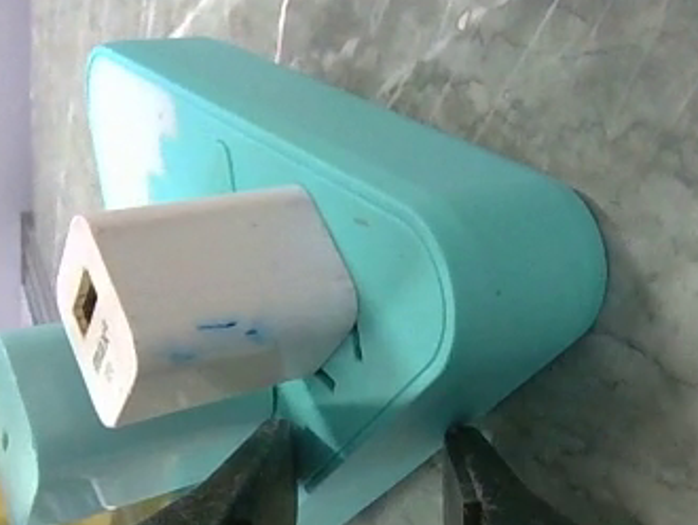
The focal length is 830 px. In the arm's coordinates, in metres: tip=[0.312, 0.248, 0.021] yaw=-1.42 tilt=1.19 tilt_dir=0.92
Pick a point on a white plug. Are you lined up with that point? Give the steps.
White plug: pixel (206, 301)
Spot straight below the gripper: (472, 421)
Error right in the image ≈ 0.016 m (measured in the arm's xy plane; from this camera angle, the point appears left of the landing spot)
Error up in the image ≈ 0.027 m
Image right, in the arm's axes = (cos(yaw), sin(yaw)) = (cos(-1.42), sin(-1.42)) = (0.150, -0.989)
Image up, in the arm's axes = (-sin(yaw), cos(yaw)) = (0.989, 0.150)
Move = error right · image right + error up · image up = 0.016 · (0.150, -0.989) + 0.027 · (0.989, 0.150) = (0.029, -0.012) m
Goal = tip + move = (0.312, 0.248) + (0.029, -0.012) = (0.341, 0.236) m
Length of the move = √(0.029² + (-0.012)²) = 0.031 m
Lined up (within 0.02 m)? 0.031 ≥ 0.02, so no
